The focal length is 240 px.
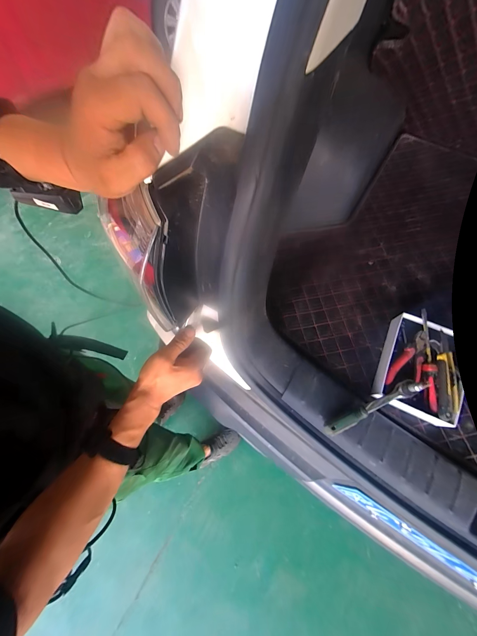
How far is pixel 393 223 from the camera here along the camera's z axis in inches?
26.40

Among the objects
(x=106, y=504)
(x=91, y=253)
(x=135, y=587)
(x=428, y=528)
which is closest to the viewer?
(x=106, y=504)

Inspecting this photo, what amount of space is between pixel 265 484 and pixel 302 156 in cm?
126.2

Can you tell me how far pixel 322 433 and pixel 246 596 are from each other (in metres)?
0.980

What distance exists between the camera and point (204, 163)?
0.759ft

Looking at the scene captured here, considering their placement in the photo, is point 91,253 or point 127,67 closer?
point 127,67

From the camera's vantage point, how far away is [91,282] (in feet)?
4.846

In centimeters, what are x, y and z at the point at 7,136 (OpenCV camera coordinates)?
(-21.0, -16.5, 21.9)

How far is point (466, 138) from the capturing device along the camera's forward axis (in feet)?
2.264

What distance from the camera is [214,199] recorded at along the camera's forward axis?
0.240 metres

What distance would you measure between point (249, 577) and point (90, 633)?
2.060 ft

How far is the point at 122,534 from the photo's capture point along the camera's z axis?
3.469 ft

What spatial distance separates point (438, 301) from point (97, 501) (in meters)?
0.756

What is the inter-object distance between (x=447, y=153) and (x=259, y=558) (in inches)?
62.89

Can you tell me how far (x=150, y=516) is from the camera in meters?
1.078

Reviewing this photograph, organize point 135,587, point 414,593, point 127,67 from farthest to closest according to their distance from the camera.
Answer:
point 135,587 → point 414,593 → point 127,67

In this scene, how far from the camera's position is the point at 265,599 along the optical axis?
92.0 centimetres

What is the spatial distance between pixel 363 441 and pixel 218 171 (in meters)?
0.505

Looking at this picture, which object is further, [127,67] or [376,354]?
[376,354]

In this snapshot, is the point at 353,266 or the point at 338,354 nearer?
the point at 338,354

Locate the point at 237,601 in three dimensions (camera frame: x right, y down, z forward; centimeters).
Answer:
(-0.6, 110.8, 94.1)

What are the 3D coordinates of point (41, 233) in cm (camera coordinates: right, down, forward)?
(-136.8, -58.9, 167.2)

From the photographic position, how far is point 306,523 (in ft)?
3.344
